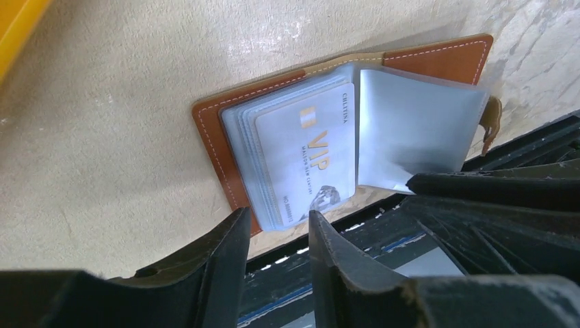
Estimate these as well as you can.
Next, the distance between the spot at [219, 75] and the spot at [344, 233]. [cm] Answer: Around 17.2 cm
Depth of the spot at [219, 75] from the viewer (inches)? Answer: Around 5.2 in
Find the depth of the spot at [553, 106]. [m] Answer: Around 0.277 m
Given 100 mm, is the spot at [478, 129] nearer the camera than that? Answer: No
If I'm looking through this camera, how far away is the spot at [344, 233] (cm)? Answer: Around 25.1 cm
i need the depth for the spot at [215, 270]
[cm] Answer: Around 7.7 cm
